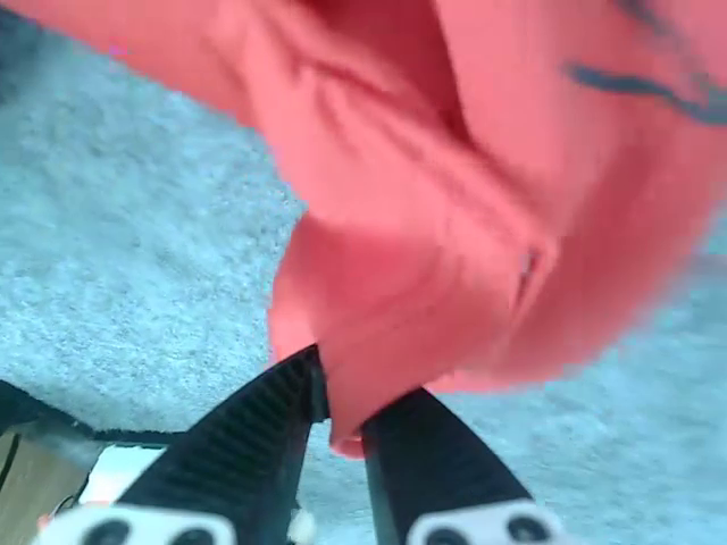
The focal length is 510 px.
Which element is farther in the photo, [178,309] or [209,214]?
[178,309]

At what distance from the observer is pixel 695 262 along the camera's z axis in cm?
12.6

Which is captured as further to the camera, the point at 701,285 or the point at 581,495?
the point at 581,495

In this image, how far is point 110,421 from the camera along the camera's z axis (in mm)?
241

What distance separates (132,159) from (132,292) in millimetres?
56

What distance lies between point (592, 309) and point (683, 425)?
0.075 metres

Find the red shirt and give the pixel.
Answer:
(454, 170)

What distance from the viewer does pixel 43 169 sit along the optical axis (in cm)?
14.2

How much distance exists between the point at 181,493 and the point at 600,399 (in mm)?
138

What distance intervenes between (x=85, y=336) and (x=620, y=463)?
208 mm

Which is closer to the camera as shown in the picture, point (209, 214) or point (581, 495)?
point (209, 214)

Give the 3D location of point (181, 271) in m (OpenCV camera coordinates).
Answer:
(-0.061, 0.000, 0.162)

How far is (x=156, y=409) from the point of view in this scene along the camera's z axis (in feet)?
0.739

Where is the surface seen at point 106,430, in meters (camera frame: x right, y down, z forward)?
(-0.130, 0.077, 0.249)

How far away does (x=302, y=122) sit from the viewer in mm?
113

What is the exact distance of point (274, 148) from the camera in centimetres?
12.1

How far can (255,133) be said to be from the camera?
0.399 feet

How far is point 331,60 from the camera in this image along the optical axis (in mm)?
104
